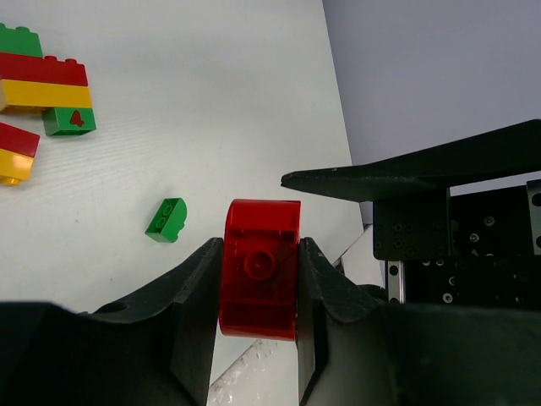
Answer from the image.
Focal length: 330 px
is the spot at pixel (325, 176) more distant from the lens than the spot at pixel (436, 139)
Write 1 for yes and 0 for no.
0
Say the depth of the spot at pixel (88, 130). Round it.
The depth is 12 in.
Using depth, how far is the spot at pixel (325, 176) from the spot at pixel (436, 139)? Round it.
Somewhere around 24 in.
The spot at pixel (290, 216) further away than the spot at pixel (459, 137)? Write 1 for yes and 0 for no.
0
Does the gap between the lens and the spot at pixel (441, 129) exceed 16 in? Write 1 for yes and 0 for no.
1
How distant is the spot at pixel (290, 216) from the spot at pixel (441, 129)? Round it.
My estimate is 26 in.
